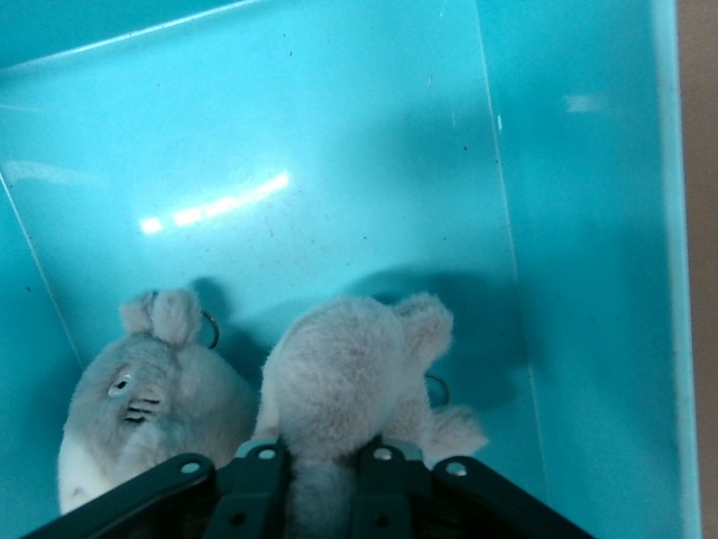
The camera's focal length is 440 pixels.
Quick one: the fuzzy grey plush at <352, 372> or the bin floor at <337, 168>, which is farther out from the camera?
bin floor

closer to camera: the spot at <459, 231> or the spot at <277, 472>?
spot at <277, 472>

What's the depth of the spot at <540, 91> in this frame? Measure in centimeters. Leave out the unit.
14.0

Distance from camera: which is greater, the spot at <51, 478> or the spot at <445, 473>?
spot at <51, 478>

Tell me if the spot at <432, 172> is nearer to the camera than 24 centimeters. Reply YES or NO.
YES

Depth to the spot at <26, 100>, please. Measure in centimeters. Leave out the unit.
18.7

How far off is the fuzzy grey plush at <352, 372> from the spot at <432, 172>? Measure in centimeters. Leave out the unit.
10.0

